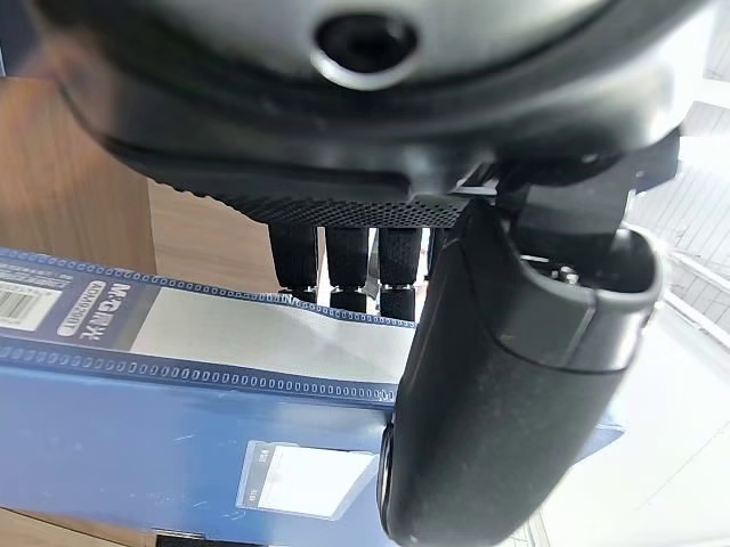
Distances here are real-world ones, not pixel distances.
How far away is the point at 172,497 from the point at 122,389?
0.09 m

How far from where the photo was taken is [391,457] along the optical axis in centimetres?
10.1

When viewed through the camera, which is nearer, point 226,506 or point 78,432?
point 78,432

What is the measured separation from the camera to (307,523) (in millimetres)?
180

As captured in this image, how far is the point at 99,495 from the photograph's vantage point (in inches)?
6.58

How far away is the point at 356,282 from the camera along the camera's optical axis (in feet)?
0.50

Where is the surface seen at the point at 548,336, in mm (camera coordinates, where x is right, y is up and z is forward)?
(27, -8, 55)

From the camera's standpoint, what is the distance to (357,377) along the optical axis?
12.4 centimetres

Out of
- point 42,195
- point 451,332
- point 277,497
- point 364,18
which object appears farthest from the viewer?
point 42,195

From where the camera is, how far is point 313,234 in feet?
0.44

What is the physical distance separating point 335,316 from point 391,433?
0.06 m

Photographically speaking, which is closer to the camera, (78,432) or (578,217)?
(578,217)

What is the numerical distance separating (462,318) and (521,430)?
0.078 ft

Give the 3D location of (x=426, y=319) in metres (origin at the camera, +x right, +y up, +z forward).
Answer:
(0.010, -0.007, 0.077)

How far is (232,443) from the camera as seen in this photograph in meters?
0.14

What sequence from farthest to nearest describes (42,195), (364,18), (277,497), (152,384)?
(42,195), (277,497), (152,384), (364,18)

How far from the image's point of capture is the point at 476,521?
82 millimetres

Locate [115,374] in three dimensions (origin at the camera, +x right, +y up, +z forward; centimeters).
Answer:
(-9.1, -3.0, 11.9)

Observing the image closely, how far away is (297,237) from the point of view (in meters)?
0.13

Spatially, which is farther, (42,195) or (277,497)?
(42,195)

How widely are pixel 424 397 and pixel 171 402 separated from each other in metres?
0.10

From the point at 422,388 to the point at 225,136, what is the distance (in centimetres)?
6.3

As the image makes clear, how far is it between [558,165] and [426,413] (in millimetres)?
56
